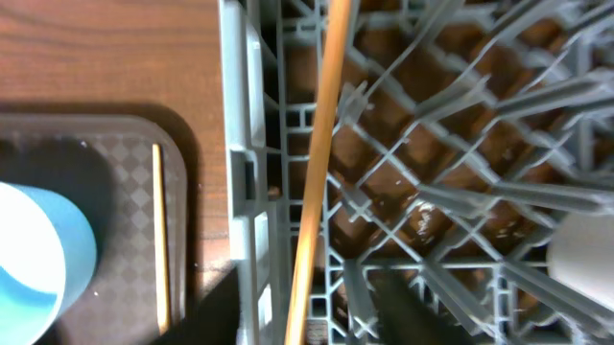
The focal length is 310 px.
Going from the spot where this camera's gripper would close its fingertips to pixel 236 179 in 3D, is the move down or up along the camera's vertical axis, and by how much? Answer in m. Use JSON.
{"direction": "up", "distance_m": 0.031}

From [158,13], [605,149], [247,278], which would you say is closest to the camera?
[247,278]

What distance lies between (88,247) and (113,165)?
2.51 inches

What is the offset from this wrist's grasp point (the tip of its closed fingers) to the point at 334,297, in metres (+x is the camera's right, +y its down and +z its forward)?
(0.022, 0.055, 0.126)

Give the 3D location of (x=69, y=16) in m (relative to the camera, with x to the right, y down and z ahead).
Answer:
(-0.188, -0.124, 0.248)

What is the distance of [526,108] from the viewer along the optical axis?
0.574 ft

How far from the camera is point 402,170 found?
0.22 meters

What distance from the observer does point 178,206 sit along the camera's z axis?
0.24 meters

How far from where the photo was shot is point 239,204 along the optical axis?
141mm

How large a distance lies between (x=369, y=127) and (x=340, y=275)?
0.11 meters

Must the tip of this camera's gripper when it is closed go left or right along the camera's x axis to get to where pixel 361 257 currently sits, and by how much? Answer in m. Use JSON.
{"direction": "right", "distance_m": 0.041}

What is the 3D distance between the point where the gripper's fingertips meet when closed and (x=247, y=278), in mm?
52

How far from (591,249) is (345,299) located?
0.487 ft

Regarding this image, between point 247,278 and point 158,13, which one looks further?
point 158,13

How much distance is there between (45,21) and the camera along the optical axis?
24.9 cm

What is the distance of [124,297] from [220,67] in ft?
0.64

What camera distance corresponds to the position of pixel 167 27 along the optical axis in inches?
9.51

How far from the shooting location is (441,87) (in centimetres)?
22.4

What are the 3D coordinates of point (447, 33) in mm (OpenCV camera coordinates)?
(103, -99, 221)

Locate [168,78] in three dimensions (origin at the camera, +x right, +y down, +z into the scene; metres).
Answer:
(-0.106, -0.073, 0.242)

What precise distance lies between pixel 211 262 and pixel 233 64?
6.37 inches

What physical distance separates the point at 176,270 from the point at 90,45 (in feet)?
0.63

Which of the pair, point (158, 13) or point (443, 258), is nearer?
point (443, 258)

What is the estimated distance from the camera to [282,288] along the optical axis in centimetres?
19.7

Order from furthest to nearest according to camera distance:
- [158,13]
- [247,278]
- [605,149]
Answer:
[158,13] → [605,149] → [247,278]

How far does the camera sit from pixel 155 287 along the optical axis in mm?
242
